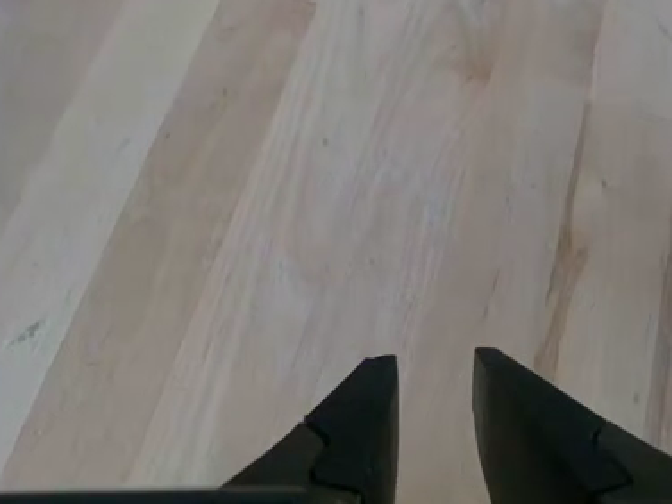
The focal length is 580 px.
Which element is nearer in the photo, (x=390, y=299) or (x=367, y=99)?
(x=390, y=299)

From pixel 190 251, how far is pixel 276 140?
64 mm

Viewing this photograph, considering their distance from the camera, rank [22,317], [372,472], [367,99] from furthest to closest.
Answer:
1. [367,99]
2. [22,317]
3. [372,472]

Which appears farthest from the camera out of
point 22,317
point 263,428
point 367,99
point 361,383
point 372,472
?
point 367,99

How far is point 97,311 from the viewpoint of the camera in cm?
24.6

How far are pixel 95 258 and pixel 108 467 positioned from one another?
0.283ft

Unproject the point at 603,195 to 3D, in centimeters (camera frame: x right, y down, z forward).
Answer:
(12.0, -2.5, 25.1)

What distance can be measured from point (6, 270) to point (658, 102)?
0.304 m

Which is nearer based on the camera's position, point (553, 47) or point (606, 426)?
point (606, 426)

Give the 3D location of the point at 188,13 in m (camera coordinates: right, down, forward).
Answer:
(-0.073, -0.119, 0.297)

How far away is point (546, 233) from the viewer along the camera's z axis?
24.7cm

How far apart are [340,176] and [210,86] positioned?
7.8cm

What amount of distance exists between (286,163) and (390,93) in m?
0.060

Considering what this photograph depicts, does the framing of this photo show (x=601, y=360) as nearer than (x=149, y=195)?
Yes

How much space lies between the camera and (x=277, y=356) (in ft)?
0.772

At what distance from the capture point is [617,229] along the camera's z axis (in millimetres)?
245

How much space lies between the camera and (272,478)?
62 millimetres

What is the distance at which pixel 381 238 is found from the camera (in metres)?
0.250

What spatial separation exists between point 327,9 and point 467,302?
164 mm

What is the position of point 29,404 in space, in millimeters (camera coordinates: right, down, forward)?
(-120, 60, 235)

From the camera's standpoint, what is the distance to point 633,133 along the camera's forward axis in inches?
10.26

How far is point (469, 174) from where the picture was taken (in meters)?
0.258

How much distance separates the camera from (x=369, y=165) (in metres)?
0.262
